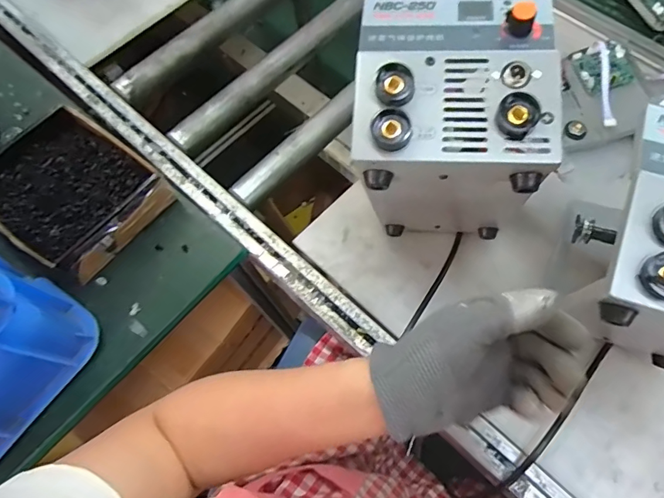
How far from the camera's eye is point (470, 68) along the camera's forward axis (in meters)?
0.344

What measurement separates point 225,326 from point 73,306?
351mm

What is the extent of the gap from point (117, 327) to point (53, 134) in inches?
11.27

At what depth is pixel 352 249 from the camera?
61.2 cm

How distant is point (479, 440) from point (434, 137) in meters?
0.360

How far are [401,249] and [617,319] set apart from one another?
318 mm

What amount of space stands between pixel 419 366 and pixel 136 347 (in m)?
0.427

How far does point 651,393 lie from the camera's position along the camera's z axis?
0.490 metres

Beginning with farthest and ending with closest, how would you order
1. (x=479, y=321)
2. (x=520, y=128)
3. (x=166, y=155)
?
(x=166, y=155) > (x=520, y=128) > (x=479, y=321)

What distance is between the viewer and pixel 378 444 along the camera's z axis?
2.099ft

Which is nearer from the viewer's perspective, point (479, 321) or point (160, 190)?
point (479, 321)

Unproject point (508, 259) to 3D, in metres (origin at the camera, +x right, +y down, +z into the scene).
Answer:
(0.241, 0.014, 0.599)

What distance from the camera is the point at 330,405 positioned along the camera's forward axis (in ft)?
0.965

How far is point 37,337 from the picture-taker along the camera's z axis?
1.671 feet

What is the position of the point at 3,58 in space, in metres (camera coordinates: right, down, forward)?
(-0.525, -0.307, 0.789)

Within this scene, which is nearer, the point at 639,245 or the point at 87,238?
the point at 639,245

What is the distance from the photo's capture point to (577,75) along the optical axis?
0.648 metres

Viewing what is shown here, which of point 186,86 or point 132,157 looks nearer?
point 132,157

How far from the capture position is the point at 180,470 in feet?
1.102

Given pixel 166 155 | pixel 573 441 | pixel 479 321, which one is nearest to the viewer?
pixel 479 321

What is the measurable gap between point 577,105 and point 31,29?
895mm

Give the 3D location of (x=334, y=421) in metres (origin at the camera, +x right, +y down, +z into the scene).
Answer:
(0.002, 0.111, 0.295)

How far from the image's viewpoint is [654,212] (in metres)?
0.283
